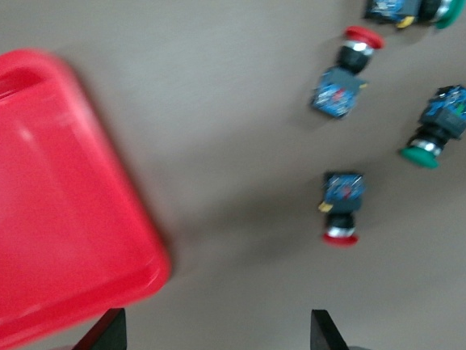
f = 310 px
Question: How far are you from the red tray seen at [70, 248]? Measure from the fingertips.
Answer: 257mm

